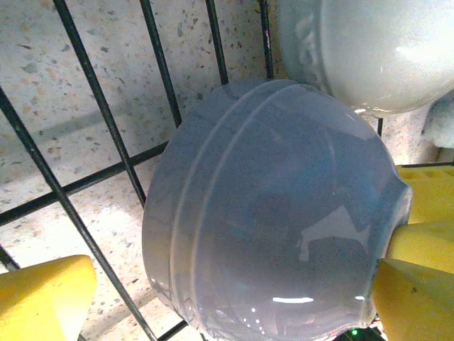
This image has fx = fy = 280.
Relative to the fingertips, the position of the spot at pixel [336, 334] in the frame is lower.
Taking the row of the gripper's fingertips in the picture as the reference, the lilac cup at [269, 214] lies above it.
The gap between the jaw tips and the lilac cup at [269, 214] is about 26mm.
